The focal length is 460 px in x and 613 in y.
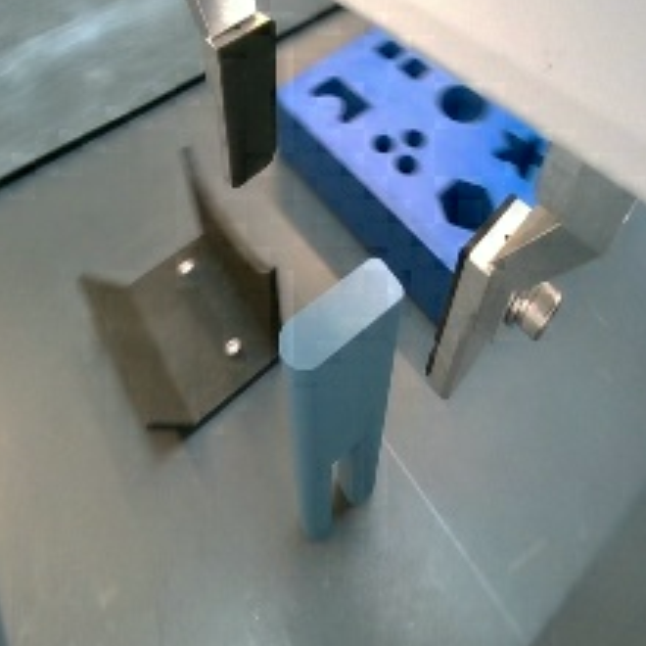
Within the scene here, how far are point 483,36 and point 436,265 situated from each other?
264mm

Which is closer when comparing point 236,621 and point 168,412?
point 236,621

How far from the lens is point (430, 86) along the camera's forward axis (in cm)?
42.0

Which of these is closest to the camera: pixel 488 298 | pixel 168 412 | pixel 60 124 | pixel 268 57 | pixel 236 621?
pixel 488 298

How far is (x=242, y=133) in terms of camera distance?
15.6 cm

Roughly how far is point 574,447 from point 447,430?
0.085 metres

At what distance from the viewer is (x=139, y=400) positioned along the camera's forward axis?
28.8 cm

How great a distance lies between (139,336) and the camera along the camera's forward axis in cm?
33.9

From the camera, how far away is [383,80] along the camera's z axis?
425 mm

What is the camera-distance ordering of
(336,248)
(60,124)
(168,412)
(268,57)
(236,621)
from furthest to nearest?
(60,124), (336,248), (168,412), (236,621), (268,57)

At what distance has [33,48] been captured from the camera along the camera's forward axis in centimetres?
44.4

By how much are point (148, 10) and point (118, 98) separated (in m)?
0.079

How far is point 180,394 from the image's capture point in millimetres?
325

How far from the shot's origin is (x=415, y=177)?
364 millimetres

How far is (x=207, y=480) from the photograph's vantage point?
11.94 inches

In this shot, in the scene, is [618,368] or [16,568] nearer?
[16,568]

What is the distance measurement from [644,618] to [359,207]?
26.9cm

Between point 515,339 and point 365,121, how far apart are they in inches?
7.15

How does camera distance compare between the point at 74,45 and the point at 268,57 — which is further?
the point at 74,45

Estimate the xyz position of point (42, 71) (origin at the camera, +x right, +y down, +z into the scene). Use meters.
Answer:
(-0.276, -0.186, 0.447)

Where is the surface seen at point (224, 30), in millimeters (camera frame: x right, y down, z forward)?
(-30, -66, 140)

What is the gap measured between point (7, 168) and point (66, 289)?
13.9 centimetres

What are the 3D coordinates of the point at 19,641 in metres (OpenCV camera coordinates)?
(-0.179, 0.141, 0.258)
